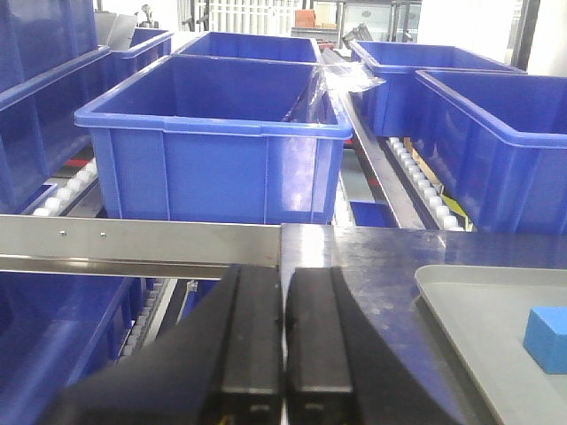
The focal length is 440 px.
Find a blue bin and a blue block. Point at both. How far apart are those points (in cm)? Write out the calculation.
Blue bin: pixel (196, 141), depth: about 56.0 cm
Blue block: pixel (546, 331), depth: about 32.4 cm
Difference across the image: about 34.0 cm
Depth difference = 56.0 - 32.4 = 23.6 cm
Straight-line distance = sqrt(difference across the image^2 + depth difference^2) = sqrt(34.0^2 + 23.6^2) = 41.4 cm
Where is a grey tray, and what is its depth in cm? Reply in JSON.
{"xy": [481, 305], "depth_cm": 41.0}
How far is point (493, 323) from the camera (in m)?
0.382
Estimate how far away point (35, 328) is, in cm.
118.1
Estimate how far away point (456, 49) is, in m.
1.353
